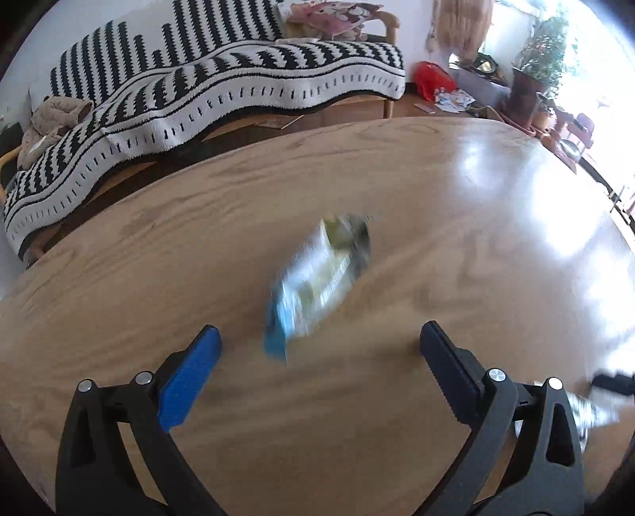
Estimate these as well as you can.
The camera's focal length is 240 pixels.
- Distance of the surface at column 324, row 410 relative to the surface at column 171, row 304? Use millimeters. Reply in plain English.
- Straight-line distance, the surface at column 171, row 304 to the surface at column 324, row 410: 107 millimeters.
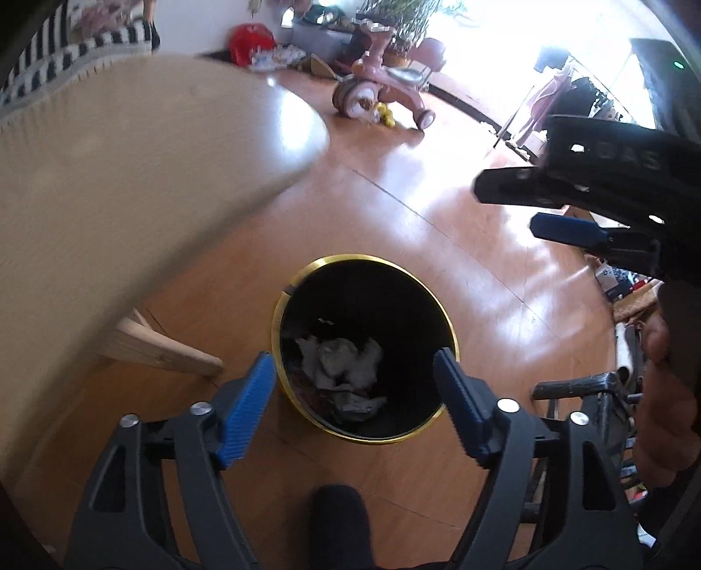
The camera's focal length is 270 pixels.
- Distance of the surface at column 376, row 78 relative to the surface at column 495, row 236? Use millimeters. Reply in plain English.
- Straight-line distance, the surface at column 495, row 236 to the surface at column 376, row 78: 946 millimeters.
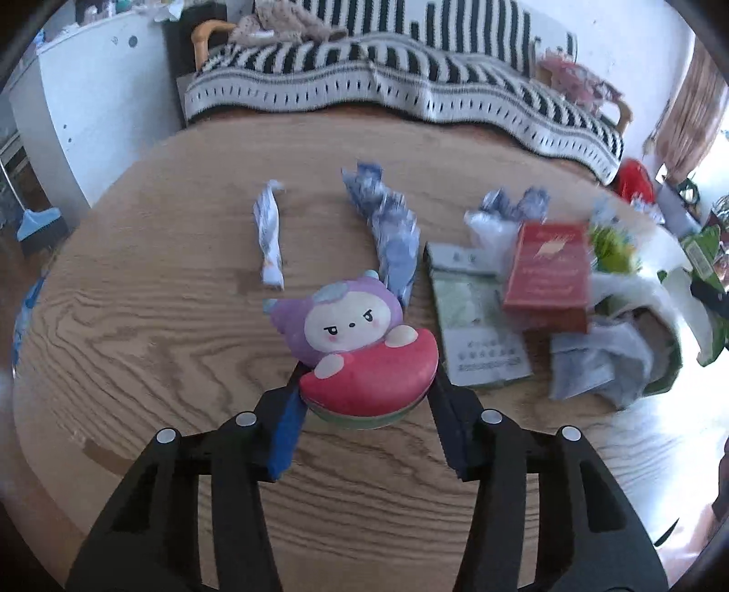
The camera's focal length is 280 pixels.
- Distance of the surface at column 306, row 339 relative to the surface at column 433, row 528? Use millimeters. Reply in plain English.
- Straight-line distance, the surface at column 433, row 528 to the surface at column 306, row 339: 127 millimeters.
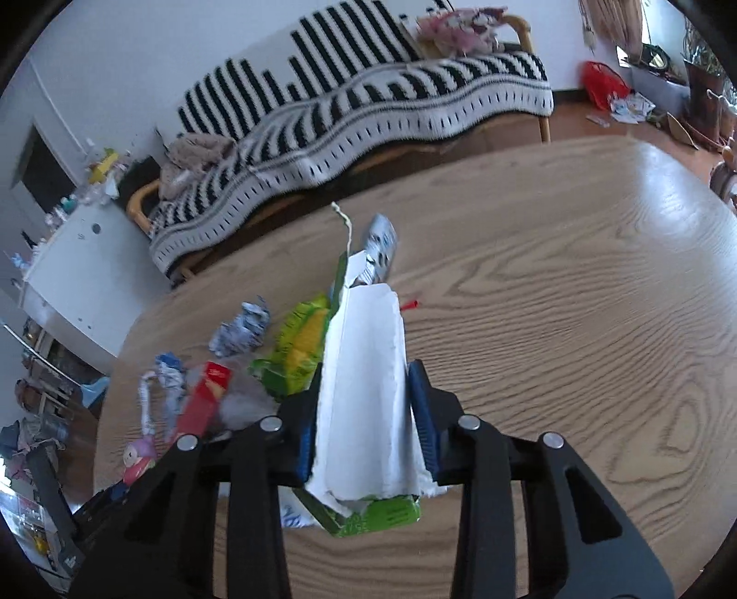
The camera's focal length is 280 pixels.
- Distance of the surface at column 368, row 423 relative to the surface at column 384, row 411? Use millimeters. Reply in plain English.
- Straight-line distance, the surface at column 384, row 411 to the surface at column 368, row 423: 7 millimeters.
